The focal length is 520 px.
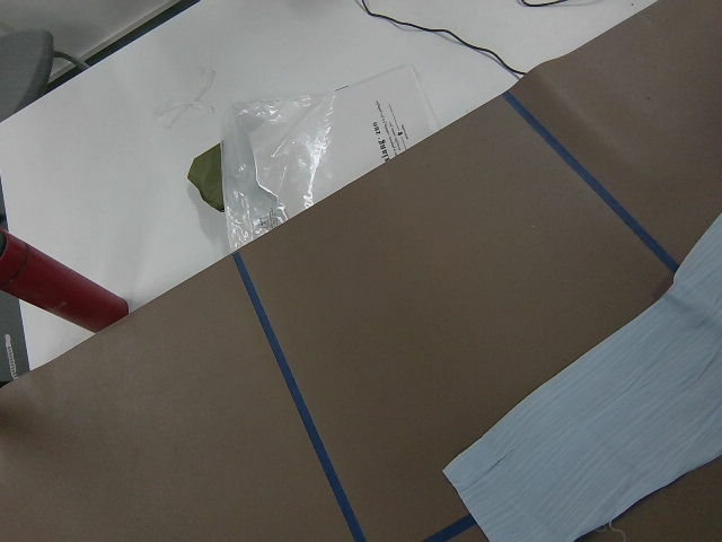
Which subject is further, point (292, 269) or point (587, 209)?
point (292, 269)

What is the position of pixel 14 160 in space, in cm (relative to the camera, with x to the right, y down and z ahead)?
(-68.3, -22.3, 102.8)

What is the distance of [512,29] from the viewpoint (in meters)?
0.849

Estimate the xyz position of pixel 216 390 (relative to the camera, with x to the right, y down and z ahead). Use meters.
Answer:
(-0.166, 0.132, 0.600)

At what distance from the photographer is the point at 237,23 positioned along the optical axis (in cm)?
103.2

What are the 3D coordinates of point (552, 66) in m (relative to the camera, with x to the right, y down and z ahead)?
(0.242, -0.264, 0.666)

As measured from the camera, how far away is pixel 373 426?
53.8 centimetres

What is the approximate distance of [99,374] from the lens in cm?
64.9

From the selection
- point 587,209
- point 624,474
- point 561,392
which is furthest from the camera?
point 587,209

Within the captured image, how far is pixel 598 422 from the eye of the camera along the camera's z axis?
48.6 centimetres

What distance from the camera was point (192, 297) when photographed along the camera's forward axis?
0.661 m

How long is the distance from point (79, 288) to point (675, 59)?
31.69 inches

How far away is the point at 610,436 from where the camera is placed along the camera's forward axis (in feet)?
1.570

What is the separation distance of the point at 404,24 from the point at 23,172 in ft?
2.530

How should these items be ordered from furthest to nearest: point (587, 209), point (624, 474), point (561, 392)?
point (587, 209) → point (561, 392) → point (624, 474)

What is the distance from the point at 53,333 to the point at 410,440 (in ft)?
1.985

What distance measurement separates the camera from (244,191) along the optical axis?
78.4cm

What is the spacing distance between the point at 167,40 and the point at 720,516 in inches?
45.65

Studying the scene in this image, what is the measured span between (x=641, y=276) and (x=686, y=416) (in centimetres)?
14.0

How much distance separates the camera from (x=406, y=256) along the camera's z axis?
609 mm

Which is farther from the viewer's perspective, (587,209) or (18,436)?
(18,436)

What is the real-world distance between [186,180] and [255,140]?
0.506 ft

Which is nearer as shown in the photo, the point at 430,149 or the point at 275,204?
the point at 430,149
